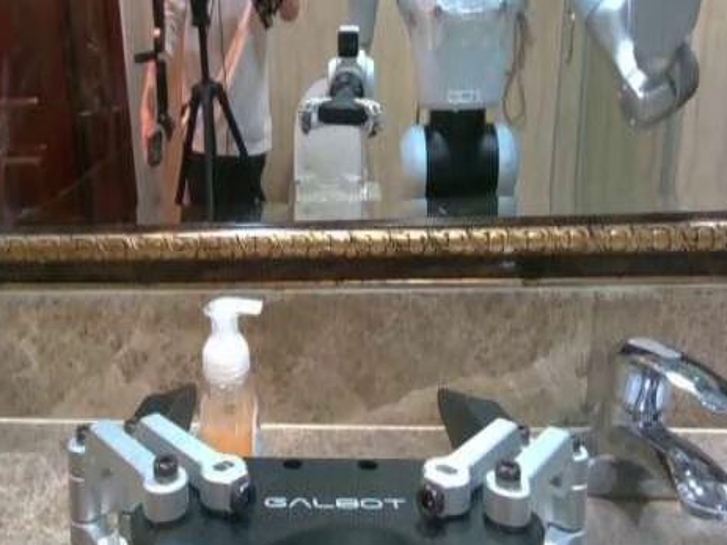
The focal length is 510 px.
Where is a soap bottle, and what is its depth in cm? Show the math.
Pixel: (228, 410)
Endpoints: (205, 376), (252, 377)
Size in pixels = sqrt((252 - 205)^2 + (377 - 376)^2) = 47 px
Physical size: about 4.1 cm
Depth = focal length * physical size / size in pixels = 510 * 4.1 / 47 = 44.5 cm
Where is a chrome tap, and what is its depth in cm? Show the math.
Pixel: (642, 460)
Endpoints: (662, 497), (671, 348)
Size in pixels = sqrt((671 - 662)^2 + (497 - 348)^2) = 149 px
Physical size: about 12.2 cm
Depth = focal length * physical size / size in pixels = 510 * 12.2 / 149 = 41.8 cm
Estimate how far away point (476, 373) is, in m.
0.54
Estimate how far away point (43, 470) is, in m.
0.52
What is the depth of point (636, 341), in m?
0.43
